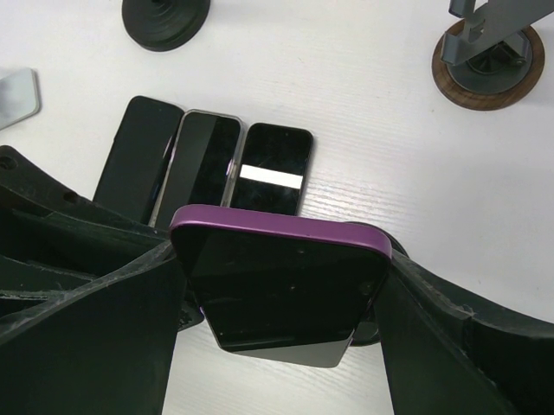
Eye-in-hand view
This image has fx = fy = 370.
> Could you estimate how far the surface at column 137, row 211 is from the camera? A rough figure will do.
The surface at column 137, row 211 sits about 41 centimeters away.
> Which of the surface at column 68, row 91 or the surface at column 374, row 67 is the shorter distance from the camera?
The surface at column 374, row 67, by the look of it.
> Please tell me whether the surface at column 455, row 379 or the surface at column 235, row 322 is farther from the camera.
Looks like the surface at column 235, row 322.
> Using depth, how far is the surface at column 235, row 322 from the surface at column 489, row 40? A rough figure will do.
It's about 26 centimeters.
